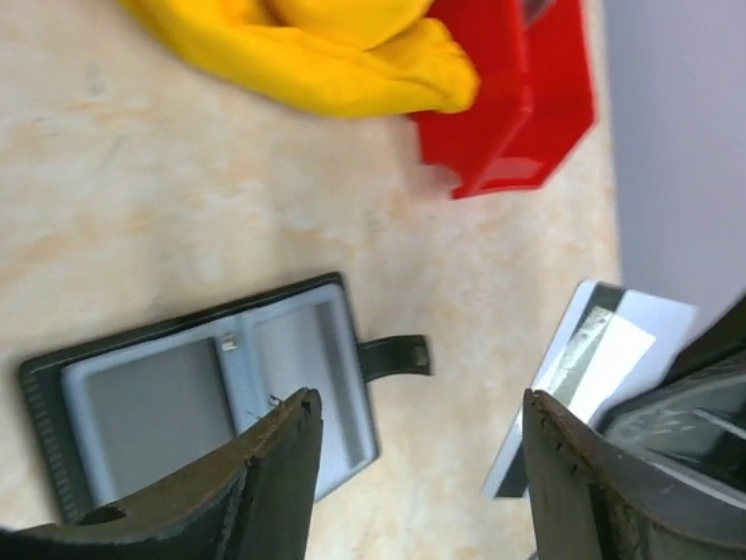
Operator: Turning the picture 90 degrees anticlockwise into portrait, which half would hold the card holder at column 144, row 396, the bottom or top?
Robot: Bottom
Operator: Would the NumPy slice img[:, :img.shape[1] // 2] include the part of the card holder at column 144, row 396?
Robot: Yes
